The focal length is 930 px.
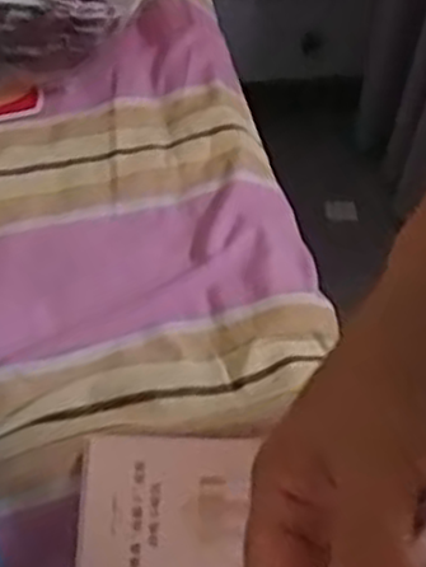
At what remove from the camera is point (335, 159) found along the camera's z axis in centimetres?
157.2

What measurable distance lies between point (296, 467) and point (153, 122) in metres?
0.533

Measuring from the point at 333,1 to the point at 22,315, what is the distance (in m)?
0.955

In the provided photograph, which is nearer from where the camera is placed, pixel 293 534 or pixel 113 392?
pixel 293 534

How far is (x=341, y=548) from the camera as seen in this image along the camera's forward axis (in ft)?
1.004

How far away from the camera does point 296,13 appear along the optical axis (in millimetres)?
1431

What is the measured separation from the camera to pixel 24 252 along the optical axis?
717mm

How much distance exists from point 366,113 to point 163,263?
92.0 centimetres

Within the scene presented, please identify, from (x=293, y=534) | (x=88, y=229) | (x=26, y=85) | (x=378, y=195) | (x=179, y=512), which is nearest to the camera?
(x=293, y=534)

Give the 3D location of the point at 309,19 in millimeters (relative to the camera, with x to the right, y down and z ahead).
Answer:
(154, -416, 1448)

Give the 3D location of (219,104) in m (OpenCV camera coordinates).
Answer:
(0.006, -0.161, 0.835)

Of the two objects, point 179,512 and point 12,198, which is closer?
point 179,512

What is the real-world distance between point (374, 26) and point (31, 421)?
102.8 cm

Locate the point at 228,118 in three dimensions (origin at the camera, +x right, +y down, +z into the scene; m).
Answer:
(0.014, -0.146, 0.821)

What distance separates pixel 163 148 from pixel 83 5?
5.49 inches

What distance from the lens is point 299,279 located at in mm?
716

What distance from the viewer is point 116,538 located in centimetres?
57.2

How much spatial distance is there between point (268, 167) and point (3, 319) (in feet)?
0.895

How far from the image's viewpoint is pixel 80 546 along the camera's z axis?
572 millimetres

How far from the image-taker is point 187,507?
1.896 ft

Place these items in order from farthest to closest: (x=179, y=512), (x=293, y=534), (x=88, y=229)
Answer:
(x=88, y=229) → (x=179, y=512) → (x=293, y=534)

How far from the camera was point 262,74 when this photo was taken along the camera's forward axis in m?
1.484

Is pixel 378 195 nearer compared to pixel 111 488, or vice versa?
pixel 111 488
